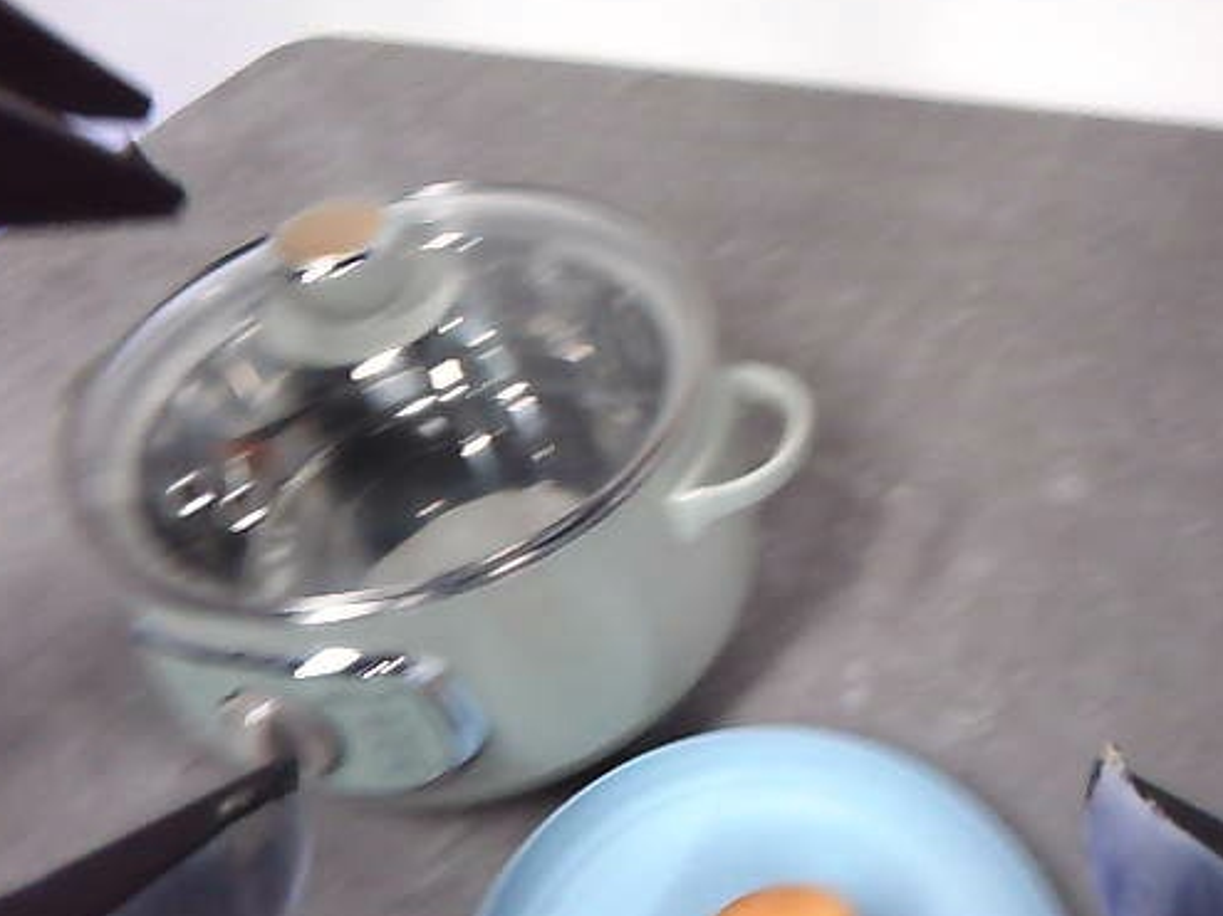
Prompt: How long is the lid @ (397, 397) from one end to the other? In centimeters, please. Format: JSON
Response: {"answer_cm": 23.2}

